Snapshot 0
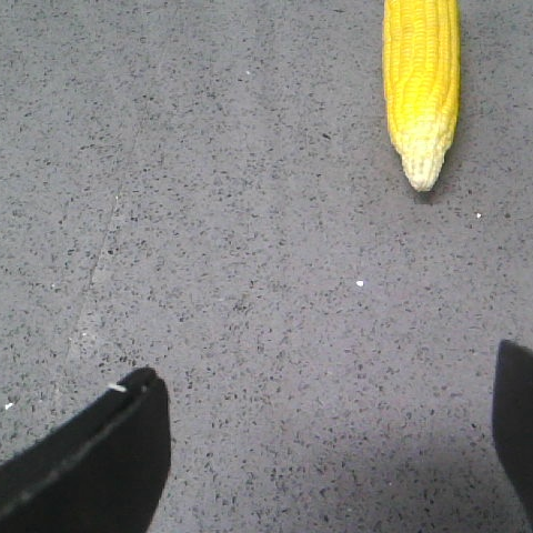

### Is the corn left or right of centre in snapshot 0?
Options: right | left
right

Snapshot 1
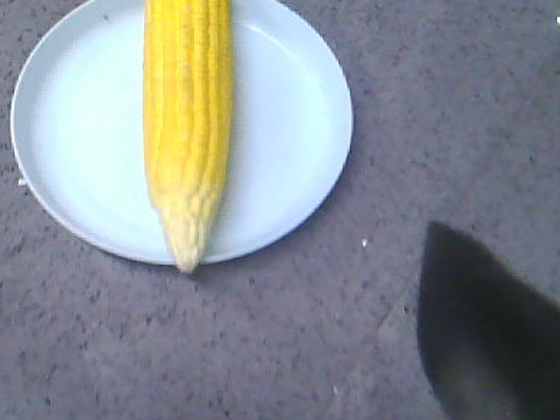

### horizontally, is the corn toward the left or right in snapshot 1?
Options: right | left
left

